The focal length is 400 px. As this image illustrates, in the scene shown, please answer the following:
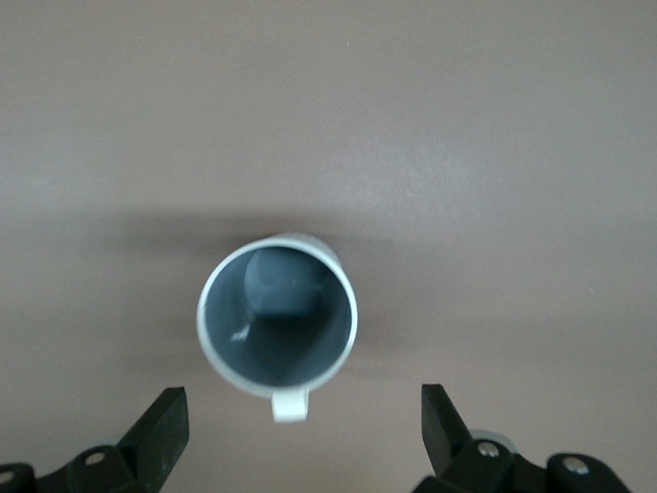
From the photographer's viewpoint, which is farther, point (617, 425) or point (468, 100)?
point (617, 425)

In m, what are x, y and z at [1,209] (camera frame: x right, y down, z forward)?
(-0.241, -0.029, 0.287)

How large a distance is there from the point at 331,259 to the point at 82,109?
0.211 meters

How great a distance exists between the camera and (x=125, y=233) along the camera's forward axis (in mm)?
290

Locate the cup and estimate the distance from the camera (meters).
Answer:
(276,313), 0.296 meters

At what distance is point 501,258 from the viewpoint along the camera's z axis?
11.53 inches

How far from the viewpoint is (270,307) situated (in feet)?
0.970

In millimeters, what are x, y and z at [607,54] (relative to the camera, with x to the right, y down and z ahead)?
(193, -135, 275)

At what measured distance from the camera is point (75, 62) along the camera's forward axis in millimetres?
275

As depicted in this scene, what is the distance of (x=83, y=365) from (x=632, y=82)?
453mm

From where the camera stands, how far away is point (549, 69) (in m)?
0.277

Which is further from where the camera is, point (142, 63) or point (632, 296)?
point (632, 296)

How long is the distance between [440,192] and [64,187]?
0.273m

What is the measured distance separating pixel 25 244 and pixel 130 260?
7.9cm

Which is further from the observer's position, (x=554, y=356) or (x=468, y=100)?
(x=554, y=356)

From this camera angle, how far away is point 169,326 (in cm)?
29.8

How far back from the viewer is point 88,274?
0.293m

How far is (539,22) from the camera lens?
0.273m
